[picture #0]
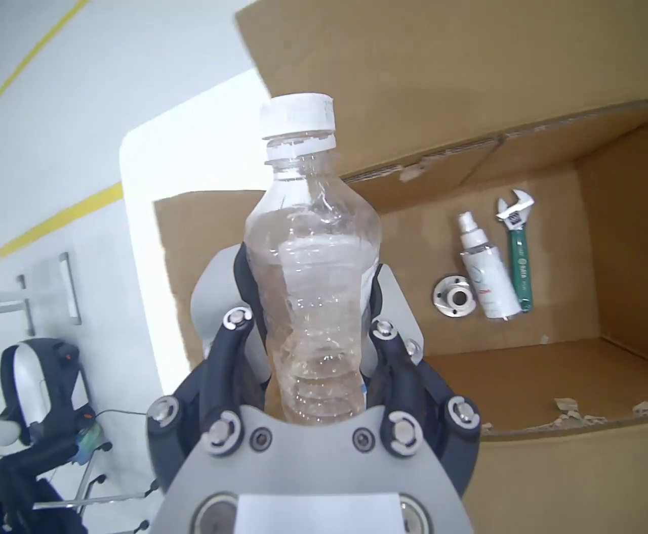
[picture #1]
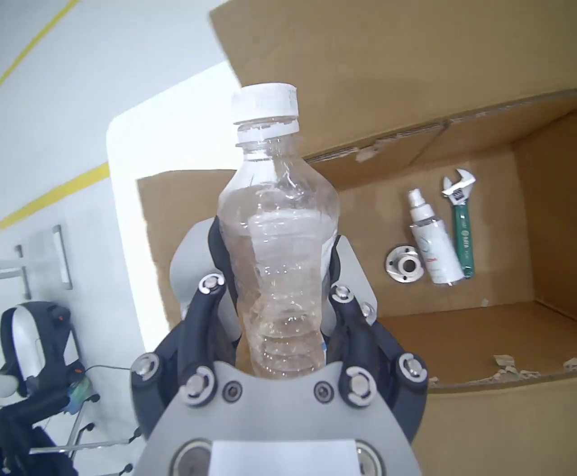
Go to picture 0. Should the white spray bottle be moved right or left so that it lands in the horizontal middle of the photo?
Left

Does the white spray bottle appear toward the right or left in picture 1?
Right

